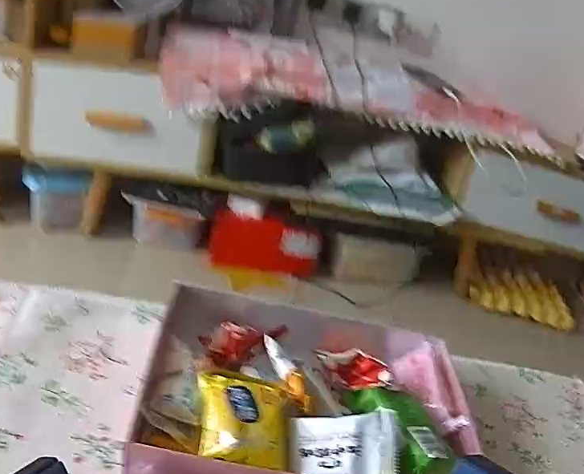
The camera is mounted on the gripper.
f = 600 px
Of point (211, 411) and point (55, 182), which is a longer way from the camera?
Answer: point (55, 182)
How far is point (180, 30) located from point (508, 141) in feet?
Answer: 2.3 feet
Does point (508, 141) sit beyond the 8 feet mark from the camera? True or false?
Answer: false
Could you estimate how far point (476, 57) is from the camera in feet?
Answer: 4.5 feet
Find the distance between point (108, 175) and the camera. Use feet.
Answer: 4.0 feet
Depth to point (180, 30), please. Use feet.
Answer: 3.9 feet
